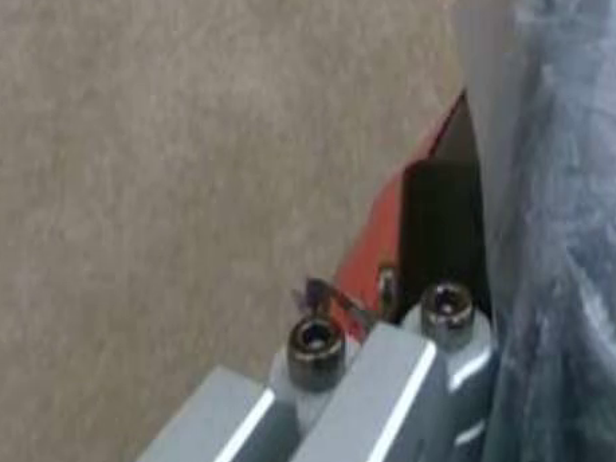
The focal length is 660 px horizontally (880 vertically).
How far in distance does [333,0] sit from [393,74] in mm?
79

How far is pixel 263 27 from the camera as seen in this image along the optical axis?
1.851ft

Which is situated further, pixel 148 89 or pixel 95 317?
pixel 148 89

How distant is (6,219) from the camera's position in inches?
19.03

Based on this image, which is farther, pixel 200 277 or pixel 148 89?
pixel 148 89

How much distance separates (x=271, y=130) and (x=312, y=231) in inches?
2.91

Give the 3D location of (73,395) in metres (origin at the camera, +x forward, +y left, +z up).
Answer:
(0.443, 0.139, -0.074)

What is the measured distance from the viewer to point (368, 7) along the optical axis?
1.917ft

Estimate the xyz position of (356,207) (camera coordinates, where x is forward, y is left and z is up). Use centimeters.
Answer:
(50.4, -3.8, 1.4)

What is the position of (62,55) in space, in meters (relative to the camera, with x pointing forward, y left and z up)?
(0.537, 0.184, 0.102)

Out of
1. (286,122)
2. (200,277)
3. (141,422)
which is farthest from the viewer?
(286,122)

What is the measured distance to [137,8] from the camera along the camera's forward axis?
56.2 centimetres

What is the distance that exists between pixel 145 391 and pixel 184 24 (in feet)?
0.759

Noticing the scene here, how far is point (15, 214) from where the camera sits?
48.6 centimetres

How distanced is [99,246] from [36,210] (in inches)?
1.86

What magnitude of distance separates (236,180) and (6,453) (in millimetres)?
189

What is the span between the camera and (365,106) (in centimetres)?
54.2

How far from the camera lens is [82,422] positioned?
437mm

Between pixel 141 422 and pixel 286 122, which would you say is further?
pixel 286 122

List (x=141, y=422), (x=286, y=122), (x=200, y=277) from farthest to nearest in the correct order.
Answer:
(x=286, y=122) → (x=200, y=277) → (x=141, y=422)

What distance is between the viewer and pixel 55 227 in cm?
48.4

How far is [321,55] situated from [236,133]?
0.092 meters

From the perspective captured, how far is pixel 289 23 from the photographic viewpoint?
1.868 feet
